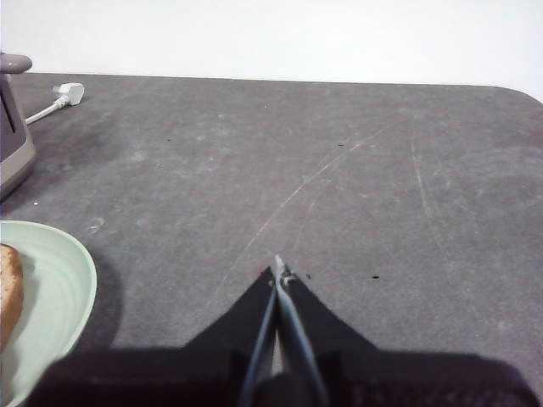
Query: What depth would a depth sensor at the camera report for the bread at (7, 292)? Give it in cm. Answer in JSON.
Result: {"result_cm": 25.1}
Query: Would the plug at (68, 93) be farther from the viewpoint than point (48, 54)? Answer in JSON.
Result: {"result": false}
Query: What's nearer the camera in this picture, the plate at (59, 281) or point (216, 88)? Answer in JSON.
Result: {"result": "plate at (59, 281)"}
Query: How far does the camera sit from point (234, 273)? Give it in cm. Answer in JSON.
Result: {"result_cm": 30.1}
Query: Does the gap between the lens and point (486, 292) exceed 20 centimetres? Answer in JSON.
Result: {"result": true}
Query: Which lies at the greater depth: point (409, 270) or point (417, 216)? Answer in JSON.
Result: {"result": "point (417, 216)"}
